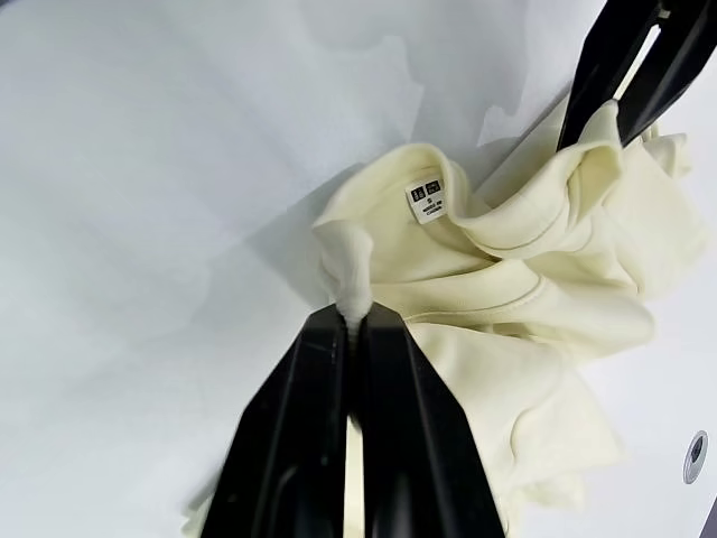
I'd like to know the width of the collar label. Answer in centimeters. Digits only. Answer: 1.4
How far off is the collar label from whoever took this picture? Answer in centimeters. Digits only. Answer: 13.4
